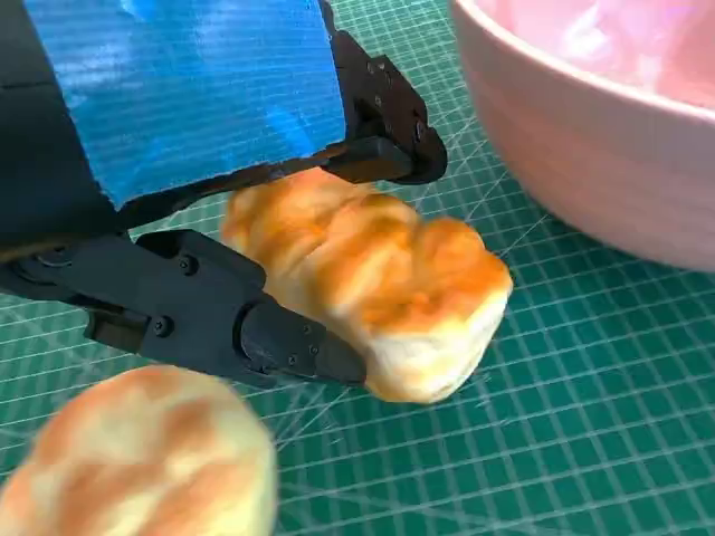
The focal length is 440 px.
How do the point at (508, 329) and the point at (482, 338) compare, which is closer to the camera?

The point at (482, 338).

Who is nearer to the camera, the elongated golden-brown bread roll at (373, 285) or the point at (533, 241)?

The elongated golden-brown bread roll at (373, 285).

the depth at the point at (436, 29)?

11.7 inches.

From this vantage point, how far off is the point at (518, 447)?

5.7 inches.

